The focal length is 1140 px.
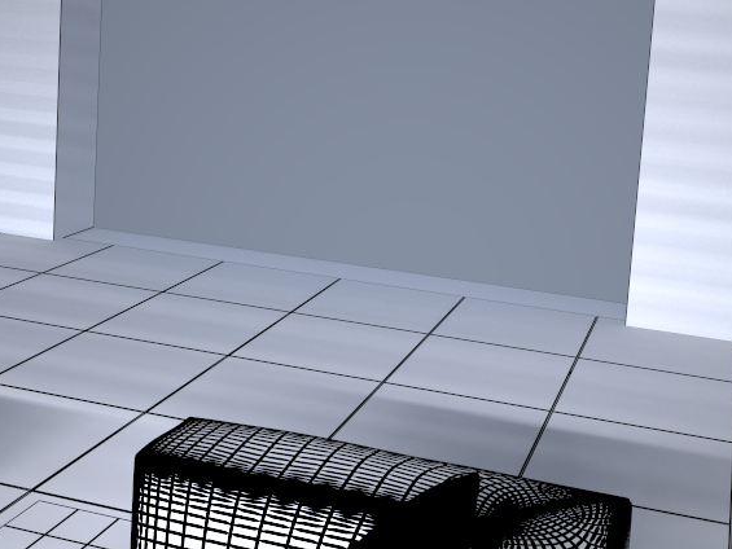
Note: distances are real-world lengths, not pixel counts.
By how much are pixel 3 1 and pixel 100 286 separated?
1622 mm

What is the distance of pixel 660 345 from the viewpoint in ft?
15.6

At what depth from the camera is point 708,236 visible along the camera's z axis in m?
4.77

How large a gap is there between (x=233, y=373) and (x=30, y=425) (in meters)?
0.77

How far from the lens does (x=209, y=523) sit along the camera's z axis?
7.01 ft

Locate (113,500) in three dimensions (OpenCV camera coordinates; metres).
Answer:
(-0.67, 0.59, 3.20)

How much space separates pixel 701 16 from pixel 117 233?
10.4 feet

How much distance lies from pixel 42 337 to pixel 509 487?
9.02 feet

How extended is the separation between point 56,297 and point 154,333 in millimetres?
627

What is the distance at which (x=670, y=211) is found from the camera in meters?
4.80

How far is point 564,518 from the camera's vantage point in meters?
2.01

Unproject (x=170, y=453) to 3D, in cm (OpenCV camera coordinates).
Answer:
(-36, 32, 217)

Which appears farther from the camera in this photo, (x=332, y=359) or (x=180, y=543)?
(x=332, y=359)

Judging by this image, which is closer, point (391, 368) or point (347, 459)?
point (347, 459)

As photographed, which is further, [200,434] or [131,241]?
[131,241]

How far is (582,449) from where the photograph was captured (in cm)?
368

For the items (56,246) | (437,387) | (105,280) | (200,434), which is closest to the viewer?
(200,434)

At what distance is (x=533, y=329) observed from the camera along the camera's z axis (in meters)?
4.85

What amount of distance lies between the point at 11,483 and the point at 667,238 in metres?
2.82

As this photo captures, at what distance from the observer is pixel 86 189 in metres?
6.02

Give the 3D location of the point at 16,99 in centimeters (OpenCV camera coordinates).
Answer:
(-175, -88, 571)

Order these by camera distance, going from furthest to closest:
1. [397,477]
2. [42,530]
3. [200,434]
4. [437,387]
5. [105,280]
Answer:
[105,280], [437,387], [42,530], [200,434], [397,477]

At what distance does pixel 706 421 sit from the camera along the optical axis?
3.96 meters
